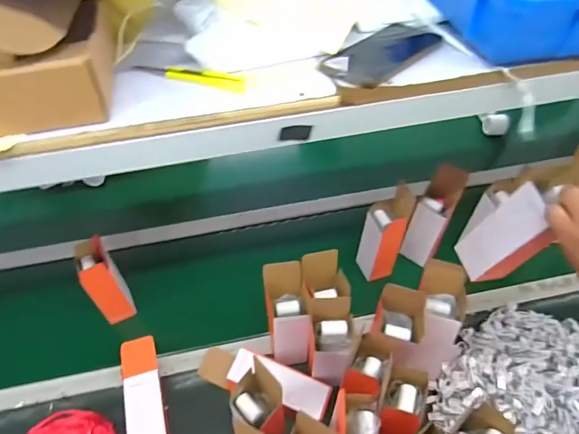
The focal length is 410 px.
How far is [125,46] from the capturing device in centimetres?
50.7

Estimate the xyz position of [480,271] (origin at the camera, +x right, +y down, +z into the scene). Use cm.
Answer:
(28.7, 8.3, 64.2)

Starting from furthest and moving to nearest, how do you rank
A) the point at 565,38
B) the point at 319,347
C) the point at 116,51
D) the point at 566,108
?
the point at 566,108 > the point at 319,347 > the point at 116,51 > the point at 565,38

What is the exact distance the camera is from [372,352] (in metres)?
0.676

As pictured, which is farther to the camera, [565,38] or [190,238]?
[190,238]

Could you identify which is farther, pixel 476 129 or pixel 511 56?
pixel 476 129

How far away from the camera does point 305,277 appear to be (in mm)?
699

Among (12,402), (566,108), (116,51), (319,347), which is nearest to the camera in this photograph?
(116,51)

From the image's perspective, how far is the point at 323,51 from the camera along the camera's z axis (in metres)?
0.509

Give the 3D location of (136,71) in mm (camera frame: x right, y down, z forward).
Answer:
(-194, -184, 503)

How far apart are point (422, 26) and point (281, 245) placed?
24.45 inches

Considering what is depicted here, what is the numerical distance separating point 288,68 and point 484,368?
2.063ft

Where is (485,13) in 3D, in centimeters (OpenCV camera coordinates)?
(21.2, -22.2, 46.3)

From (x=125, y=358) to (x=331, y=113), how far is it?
58.8cm

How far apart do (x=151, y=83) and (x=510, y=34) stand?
412 millimetres

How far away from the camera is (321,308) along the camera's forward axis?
0.686 m

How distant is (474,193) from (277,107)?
0.629 metres

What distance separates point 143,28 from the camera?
0.528 m

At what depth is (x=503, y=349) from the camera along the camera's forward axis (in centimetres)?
78.5

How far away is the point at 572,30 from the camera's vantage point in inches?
17.61

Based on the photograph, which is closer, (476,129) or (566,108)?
(476,129)

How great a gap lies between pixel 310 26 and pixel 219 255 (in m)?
0.648

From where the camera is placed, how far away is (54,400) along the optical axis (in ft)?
2.502
